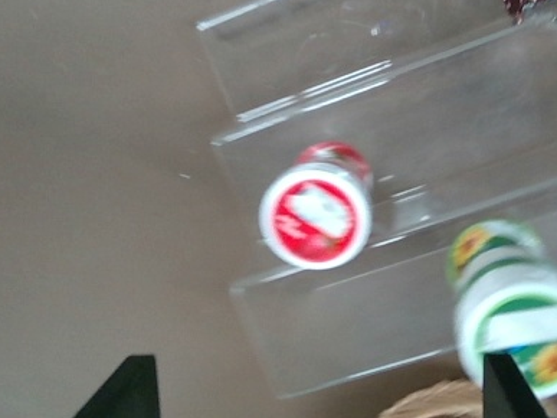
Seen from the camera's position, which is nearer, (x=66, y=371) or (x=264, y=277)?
(x=264, y=277)

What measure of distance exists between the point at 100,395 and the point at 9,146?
1.424ft

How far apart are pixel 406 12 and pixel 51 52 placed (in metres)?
0.290

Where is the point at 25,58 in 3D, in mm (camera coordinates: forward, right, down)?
(478, -206, -125)

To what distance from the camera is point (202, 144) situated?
0.471 meters

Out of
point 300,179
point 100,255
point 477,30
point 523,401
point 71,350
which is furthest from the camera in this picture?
point 71,350

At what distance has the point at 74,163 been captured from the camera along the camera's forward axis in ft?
1.637

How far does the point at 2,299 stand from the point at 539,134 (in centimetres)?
49.8

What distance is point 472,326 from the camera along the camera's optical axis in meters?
0.226

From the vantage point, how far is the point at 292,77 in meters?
0.438

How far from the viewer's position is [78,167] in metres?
0.499

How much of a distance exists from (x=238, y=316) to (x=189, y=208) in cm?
10.7

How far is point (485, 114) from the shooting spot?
41.5 cm

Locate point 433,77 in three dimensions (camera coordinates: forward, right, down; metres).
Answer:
(0.415, 0.121, -0.103)

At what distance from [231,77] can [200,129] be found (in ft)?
0.166

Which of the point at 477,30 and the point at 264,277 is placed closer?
the point at 477,30

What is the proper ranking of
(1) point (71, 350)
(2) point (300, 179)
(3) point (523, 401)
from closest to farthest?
(3) point (523, 401) < (2) point (300, 179) < (1) point (71, 350)

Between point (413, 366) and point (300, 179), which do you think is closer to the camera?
point (300, 179)

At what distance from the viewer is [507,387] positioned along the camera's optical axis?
0.379 feet

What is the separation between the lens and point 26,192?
51.6 cm

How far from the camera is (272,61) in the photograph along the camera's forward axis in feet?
1.434

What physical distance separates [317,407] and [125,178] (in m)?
0.269

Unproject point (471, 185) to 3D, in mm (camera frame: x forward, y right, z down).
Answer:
(434, 156, -19)
